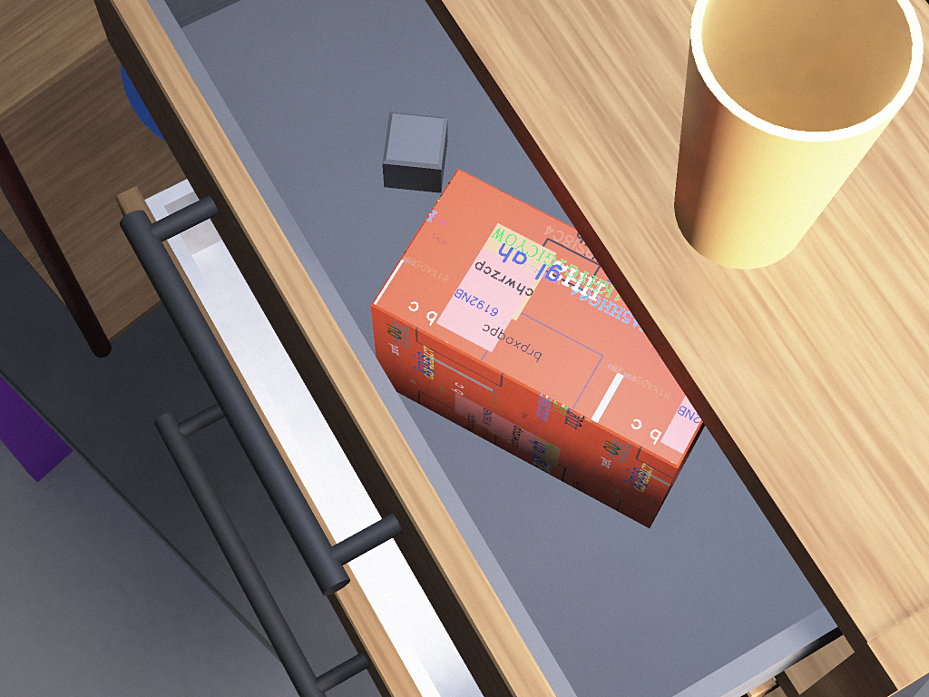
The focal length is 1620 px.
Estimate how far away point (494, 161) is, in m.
0.678
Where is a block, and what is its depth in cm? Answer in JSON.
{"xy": [415, 152], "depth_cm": 65.2}
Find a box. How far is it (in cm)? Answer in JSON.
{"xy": [532, 349], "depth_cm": 56.1}
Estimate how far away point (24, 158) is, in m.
1.153
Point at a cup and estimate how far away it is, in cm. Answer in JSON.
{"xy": [792, 84], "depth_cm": 52.5}
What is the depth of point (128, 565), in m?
1.875
